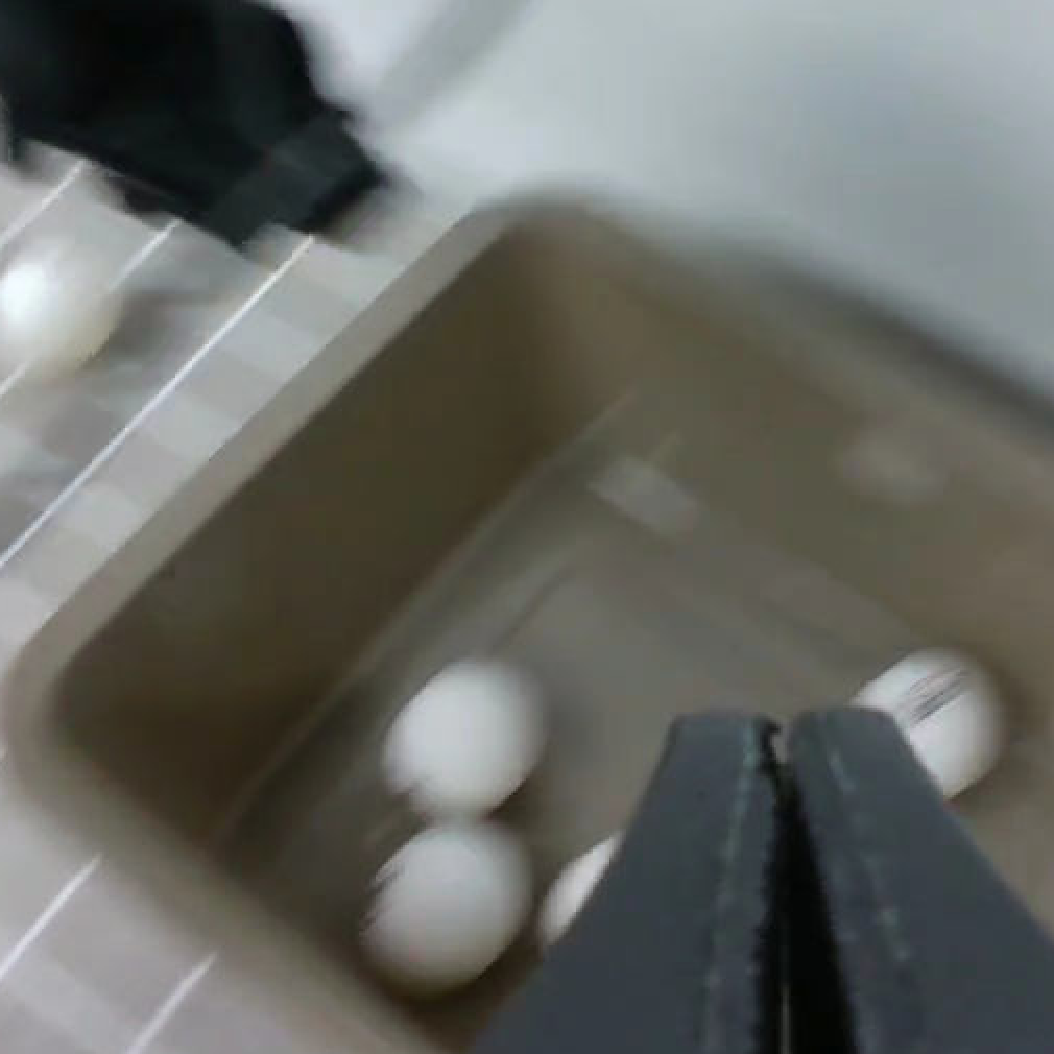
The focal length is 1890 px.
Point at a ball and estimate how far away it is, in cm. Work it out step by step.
Location: (449, 894)
Edges: (380, 972), (515, 838)
Size in the image = √((515 − 380)² + (972 − 838)²) = 190 px
True size ≈ 5.2 cm
Depth = focal length × true size / size in the image = 1890 × 5.2 / 190 = 51.7 cm
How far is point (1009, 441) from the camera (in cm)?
52.7
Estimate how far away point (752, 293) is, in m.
0.559
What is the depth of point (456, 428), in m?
0.601
